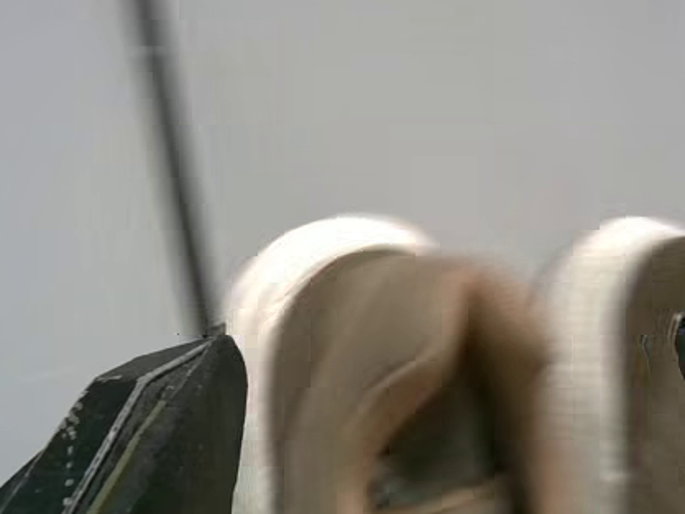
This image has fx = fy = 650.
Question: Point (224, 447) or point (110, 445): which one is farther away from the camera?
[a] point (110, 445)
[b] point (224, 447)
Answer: [b]

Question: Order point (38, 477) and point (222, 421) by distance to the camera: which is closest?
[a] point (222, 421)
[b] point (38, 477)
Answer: [b]

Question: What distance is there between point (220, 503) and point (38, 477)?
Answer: 3.0 centimeters

